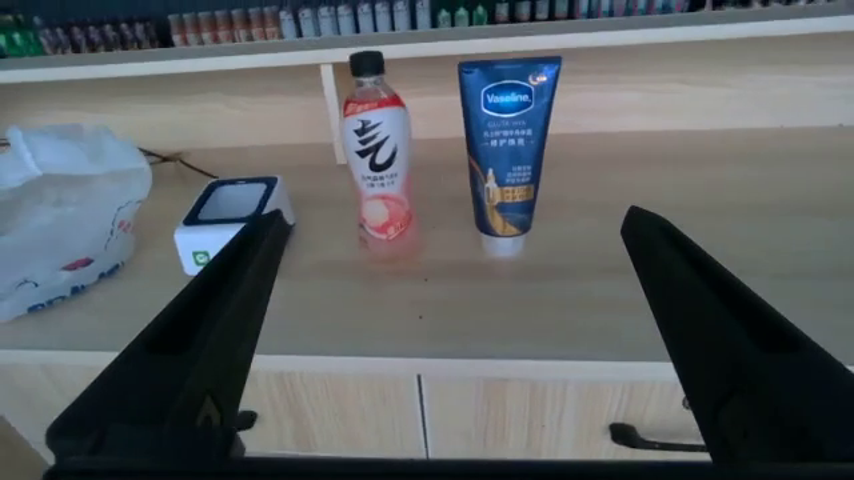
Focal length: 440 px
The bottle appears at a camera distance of 14.8 inches.
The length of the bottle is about 6.6 inches.
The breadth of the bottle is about 2.2 inches.
